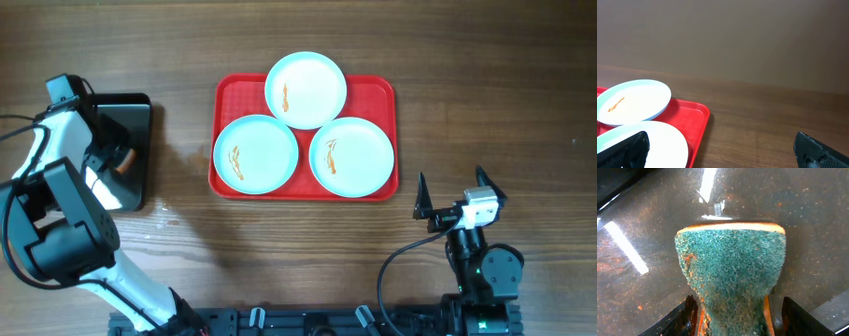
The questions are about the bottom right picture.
Tell me the gap between the fingertips and the green sponge at (730,270). Reply in plain English.
Answer: 3.0 cm away.
In this picture, the black pan at (833,223) is left of the gripper or right? Reply in plain English.
Answer: Right, I think.
Camera-to-black pan at (833,223) range? Reply in plain English.
Answer: About 10.6 cm from the camera.
Say whether I should move up or down, in my camera's view, to point at the black pan at (833,223). Reply in plain English.
Answer: Up in the wrist-cam view.
